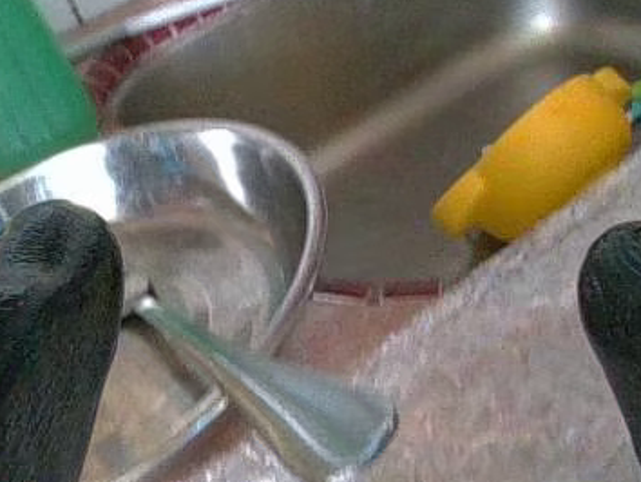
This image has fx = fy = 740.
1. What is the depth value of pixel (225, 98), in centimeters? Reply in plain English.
In camera coordinates, pixel (225, 98) has a depth of 47.8 cm.
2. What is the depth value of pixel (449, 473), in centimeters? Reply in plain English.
In camera coordinates, pixel (449, 473) has a depth of 14.9 cm.
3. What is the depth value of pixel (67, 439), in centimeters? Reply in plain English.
In camera coordinates, pixel (67, 439) has a depth of 8.0 cm.
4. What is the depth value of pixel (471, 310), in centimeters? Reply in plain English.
In camera coordinates, pixel (471, 310) has a depth of 17.9 cm.
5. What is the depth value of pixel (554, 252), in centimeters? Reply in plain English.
In camera coordinates, pixel (554, 252) has a depth of 18.5 cm.
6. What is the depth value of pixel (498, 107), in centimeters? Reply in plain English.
In camera coordinates, pixel (498, 107) has a depth of 54.7 cm.
